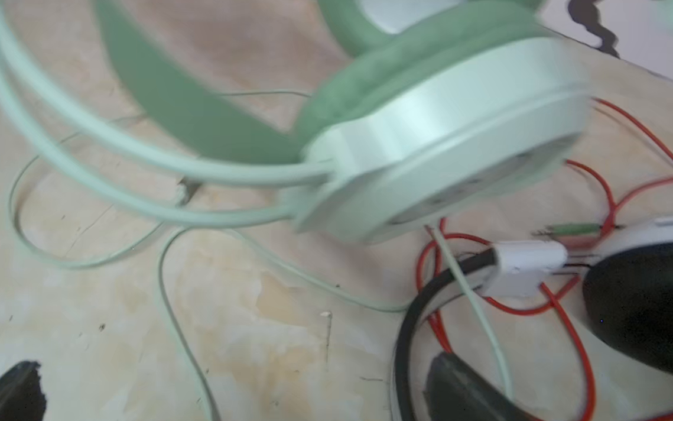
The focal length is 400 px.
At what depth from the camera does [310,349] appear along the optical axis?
265mm

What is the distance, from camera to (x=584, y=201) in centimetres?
38.5

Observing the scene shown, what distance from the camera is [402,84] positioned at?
12.3cm

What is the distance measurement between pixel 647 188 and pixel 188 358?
1.280 feet

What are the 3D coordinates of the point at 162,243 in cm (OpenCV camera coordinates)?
(-12.8, 2.4, 27.8)

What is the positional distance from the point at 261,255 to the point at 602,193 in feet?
0.94

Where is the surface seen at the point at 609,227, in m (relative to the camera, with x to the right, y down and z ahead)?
(0.197, 0.007, 0.371)

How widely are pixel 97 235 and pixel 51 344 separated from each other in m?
0.07

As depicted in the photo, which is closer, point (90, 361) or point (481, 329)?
point (90, 361)

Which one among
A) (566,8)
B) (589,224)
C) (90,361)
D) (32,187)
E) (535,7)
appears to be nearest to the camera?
(535,7)

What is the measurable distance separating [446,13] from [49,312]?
0.27 meters

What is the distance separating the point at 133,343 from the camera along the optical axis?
238mm

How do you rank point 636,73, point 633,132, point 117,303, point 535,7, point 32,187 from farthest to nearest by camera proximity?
point 636,73 > point 633,132 > point 32,187 > point 117,303 > point 535,7

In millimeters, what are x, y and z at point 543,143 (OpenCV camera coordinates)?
(58, -20, 135)

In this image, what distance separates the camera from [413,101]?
0.12 m

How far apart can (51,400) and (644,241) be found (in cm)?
34.3

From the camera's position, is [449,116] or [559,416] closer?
[449,116]

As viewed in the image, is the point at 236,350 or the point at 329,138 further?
the point at 236,350

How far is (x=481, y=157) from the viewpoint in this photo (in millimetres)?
127

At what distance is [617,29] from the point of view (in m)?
0.56

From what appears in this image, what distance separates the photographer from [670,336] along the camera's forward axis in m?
0.28

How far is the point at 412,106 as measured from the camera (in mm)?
123
